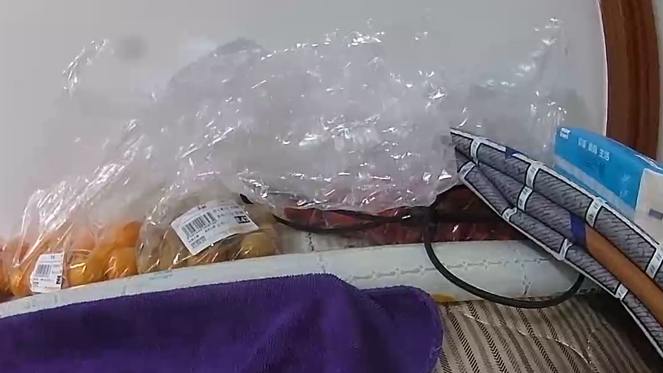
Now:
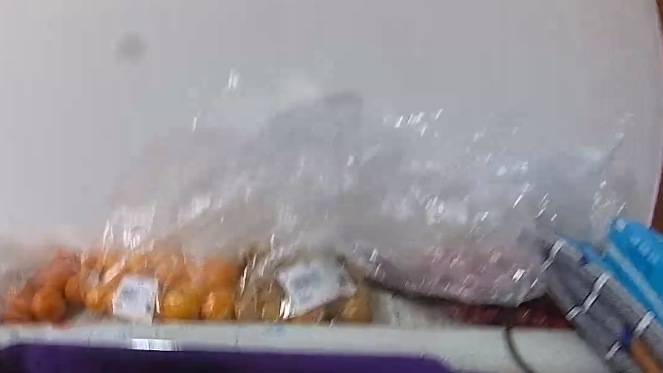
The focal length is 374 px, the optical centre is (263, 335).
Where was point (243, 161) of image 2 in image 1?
[143, 123]
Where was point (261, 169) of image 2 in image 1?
[160, 127]
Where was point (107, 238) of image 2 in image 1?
[25, 222]
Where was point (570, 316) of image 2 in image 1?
[505, 217]
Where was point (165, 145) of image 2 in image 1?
[72, 122]
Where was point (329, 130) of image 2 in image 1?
[224, 77]
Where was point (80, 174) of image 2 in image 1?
[0, 165]
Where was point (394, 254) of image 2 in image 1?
[289, 180]
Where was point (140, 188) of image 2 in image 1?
[53, 167]
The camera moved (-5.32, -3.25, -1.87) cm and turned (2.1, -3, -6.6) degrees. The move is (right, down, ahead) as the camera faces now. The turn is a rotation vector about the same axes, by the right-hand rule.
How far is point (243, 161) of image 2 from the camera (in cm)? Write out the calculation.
Same point in image 1: (143, 123)
Lens distortion: too large to triangulate
Depth by eye ~ 32.0 cm
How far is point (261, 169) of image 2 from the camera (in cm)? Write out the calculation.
Same point in image 1: (160, 127)
Lens distortion: too large to triangulate
Depth by eye ~ 31.7 cm
